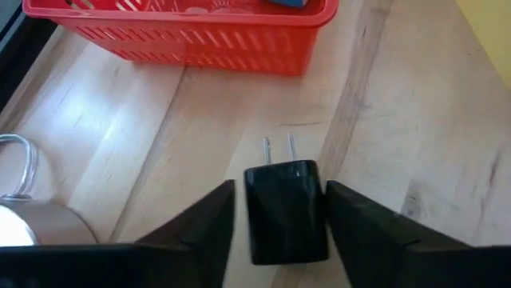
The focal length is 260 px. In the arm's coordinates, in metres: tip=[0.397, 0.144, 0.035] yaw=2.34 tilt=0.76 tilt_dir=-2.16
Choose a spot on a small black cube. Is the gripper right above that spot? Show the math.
Small black cube: at (285, 212)
Going straight down, the gripper lands at: (281, 191)
Error right in the picture ≈ 0.002 m
Error up in the picture ≈ -0.009 m
Picture right, in the arm's axes = (cos(yaw), sin(yaw)) = (cos(2.34), sin(2.34)) = (-0.696, 0.718)
Picture up, in the arm's axes = (-sin(yaw), cos(yaw)) = (-0.718, -0.696)
Move = error right × picture right + error up × picture up = 0.002 × (-0.696, 0.718) + (-0.009) × (-0.718, -0.696) = (0.005, 0.008) m
Goal = tip + move = (0.397, 0.144) + (0.005, 0.008) = (0.402, 0.152) m
Distance to move = √(0.005² + 0.008²) = 0.009 m
Lined up (within 0.02 m)? 0.009 < 0.02, so yes
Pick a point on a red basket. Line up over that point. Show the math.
Red basket: at (184, 36)
Going straight down, the gripper lands at: (281, 191)
Error right in the picture ≈ -0.044 m
Error up in the picture ≈ 0.076 m
Picture right, in the arm's axes = (cos(yaw), sin(yaw)) = (cos(2.34), sin(2.34)) = (-0.696, 0.718)
Picture up, in the arm's axes = (-sin(yaw), cos(yaw)) = (-0.718, -0.696)
Move = error right × picture right + error up × picture up = -0.044 × (-0.696, 0.718) + 0.076 × (-0.718, -0.696) = (-0.024, -0.084) m
Goal = tip + move = (0.397, 0.144) + (-0.024, -0.084) = (0.373, 0.060) m
Distance to move = √((-0.024)² + (-0.084)²) = 0.087 m
Lined up already (within 0.02 m)? 0.087 ≥ 0.02, so no
